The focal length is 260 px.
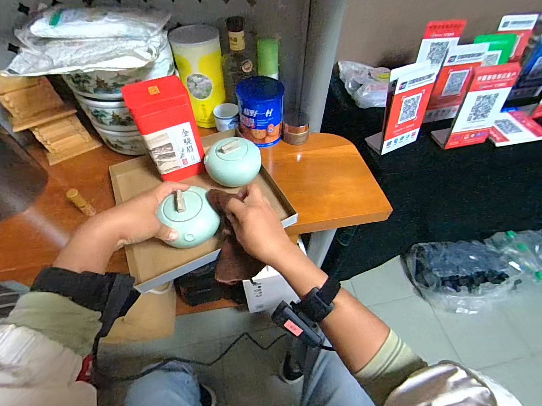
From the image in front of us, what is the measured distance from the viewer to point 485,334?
3.480 feet

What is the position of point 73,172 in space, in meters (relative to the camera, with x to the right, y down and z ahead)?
(-0.469, -0.073, 0.613)

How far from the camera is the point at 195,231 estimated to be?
39.8 centimetres

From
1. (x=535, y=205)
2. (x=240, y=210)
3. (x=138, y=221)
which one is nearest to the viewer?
(x=138, y=221)

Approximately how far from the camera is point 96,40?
0.415 metres

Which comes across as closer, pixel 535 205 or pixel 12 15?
pixel 12 15

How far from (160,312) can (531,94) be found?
4.167 ft

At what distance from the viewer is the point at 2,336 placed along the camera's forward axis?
203 millimetres

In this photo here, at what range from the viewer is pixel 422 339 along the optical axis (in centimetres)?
117.0

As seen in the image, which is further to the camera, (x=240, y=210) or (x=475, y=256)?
(x=475, y=256)

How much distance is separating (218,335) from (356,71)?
1065 mm

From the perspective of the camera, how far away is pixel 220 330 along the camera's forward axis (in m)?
1.048

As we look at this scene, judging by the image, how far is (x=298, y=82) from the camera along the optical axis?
56.9 cm

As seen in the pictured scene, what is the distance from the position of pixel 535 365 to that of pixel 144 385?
1.394m

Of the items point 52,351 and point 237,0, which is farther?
point 237,0

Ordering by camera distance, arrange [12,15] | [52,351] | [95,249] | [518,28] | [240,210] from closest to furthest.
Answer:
[52,351], [95,249], [240,210], [12,15], [518,28]

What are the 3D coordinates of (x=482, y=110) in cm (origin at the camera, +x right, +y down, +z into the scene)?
(45.9, -20.2, 56.2)

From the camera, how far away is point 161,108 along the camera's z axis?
1.384 ft

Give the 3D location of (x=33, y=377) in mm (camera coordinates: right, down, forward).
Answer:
(-184, 135, 200)

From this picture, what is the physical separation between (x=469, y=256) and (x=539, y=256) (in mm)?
283

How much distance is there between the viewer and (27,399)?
191 mm

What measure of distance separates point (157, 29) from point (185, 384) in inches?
28.95

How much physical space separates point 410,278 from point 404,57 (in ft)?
3.069
